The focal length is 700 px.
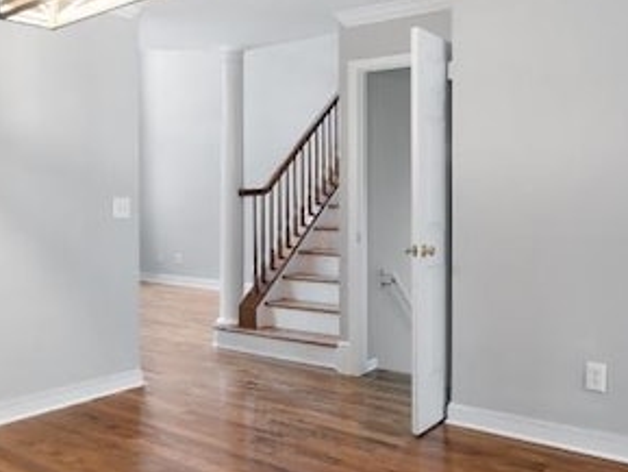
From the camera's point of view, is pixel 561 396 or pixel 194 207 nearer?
pixel 561 396

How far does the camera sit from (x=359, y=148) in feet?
16.0

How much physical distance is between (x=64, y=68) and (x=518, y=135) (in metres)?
2.54

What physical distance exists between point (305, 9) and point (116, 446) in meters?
3.01

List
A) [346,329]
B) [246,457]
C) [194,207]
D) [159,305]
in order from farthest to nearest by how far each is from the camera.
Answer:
[194,207], [159,305], [346,329], [246,457]

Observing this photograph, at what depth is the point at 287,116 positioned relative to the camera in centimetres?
890

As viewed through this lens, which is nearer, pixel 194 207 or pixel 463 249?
pixel 463 249

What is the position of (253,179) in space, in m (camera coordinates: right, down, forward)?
(-0.84, -0.75, 9.36)

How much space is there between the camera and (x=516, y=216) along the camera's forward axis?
12.1 feet

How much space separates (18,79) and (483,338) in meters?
2.87

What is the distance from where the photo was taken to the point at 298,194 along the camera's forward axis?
6782 mm

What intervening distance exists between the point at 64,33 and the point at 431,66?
2071mm

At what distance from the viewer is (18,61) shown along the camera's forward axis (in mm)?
3724

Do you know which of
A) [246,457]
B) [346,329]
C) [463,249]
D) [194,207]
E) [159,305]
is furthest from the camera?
[194,207]

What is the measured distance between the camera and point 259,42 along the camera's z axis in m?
5.64

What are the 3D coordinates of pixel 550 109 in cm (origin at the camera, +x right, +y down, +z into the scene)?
(115, -62, 359)

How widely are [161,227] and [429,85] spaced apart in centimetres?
707

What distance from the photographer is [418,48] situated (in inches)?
142

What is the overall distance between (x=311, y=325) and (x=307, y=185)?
5.34 feet

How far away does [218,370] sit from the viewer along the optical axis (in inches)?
197

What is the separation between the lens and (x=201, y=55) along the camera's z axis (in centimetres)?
974

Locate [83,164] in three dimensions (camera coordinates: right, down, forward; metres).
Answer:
(-1.38, -0.43, 4.09)

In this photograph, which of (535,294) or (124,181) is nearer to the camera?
(535,294)
